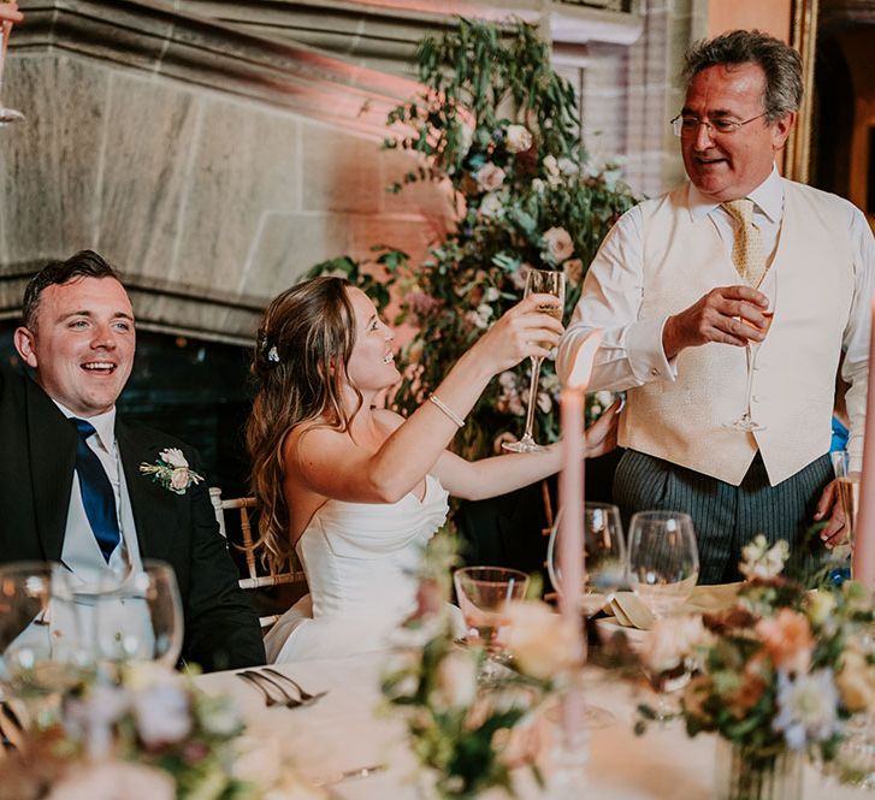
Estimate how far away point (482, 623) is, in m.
1.240
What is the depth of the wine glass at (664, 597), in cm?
130.9
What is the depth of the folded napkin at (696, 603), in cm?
166.7
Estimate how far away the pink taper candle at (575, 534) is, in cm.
106.6
